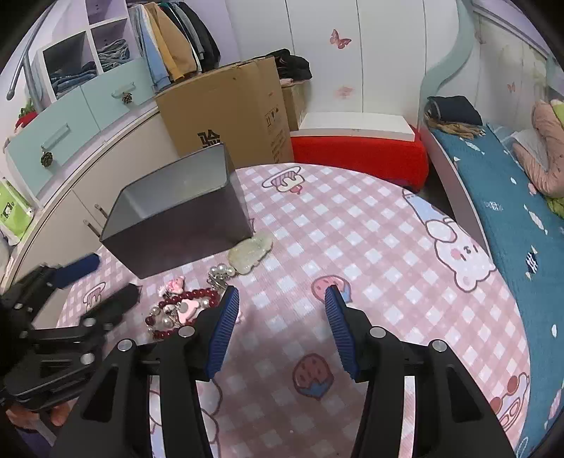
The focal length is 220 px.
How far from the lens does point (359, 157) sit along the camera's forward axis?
3.502 ft

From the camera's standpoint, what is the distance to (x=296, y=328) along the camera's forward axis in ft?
0.485

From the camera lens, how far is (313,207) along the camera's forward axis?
0.223 metres

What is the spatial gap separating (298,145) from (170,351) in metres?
1.170

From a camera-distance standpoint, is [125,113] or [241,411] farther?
[125,113]

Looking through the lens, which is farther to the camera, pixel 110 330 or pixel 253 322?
pixel 253 322

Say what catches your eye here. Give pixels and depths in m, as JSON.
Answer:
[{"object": "pink checked tablecloth", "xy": [370, 224], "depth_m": 0.195}, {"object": "pale jade-like pendant", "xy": [252, 251], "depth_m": 0.193}]

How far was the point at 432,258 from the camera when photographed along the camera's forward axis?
158mm

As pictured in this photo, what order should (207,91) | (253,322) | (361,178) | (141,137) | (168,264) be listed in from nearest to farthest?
1. (253,322)
2. (168,264)
3. (361,178)
4. (207,91)
5. (141,137)

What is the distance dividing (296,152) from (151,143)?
0.748m

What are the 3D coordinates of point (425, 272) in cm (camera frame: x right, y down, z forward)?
(11.9, 3.1, 15.2)

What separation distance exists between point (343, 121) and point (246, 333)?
4.044 feet

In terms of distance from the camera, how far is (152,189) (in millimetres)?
233

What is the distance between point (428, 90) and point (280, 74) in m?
0.888

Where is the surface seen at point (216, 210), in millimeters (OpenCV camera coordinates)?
(-55, -21, 174)

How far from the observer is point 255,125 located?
710mm

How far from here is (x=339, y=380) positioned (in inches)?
4.63

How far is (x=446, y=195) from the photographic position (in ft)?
3.596
